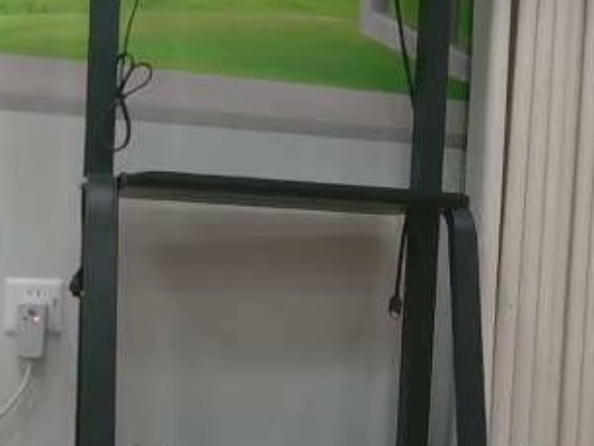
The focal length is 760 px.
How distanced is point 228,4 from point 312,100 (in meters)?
0.20

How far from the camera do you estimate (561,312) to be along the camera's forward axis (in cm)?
127.5

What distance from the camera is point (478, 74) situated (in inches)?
52.04

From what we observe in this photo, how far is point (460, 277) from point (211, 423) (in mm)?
485

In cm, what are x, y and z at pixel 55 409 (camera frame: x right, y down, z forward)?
(-38.3, 29.7, 119.1)

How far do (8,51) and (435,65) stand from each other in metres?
0.66

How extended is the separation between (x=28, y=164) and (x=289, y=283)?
1.500 feet

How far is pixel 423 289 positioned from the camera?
1234mm

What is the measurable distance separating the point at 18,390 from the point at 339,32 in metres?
0.79

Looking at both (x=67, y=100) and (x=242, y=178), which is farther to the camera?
(x=67, y=100)

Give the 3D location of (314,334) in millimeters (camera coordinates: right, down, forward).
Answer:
(30, 193, 1308)

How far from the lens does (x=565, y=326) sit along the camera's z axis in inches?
50.46

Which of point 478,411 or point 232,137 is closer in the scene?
point 478,411

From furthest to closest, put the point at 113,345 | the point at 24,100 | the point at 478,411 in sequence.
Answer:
the point at 24,100 → the point at 478,411 → the point at 113,345

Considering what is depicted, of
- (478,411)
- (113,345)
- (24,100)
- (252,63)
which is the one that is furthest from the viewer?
(252,63)

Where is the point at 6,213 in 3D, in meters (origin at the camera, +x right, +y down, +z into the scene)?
(-0.445, -0.014, 1.179)

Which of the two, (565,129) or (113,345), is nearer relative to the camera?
(113,345)

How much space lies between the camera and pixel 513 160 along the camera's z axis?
1259 mm

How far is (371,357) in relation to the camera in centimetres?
133.6

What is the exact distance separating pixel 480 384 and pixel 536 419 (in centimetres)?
24.2

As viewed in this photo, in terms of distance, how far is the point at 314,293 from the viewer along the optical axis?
130.8 centimetres

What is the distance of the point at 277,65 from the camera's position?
1296 mm

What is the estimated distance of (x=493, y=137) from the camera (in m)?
1.26
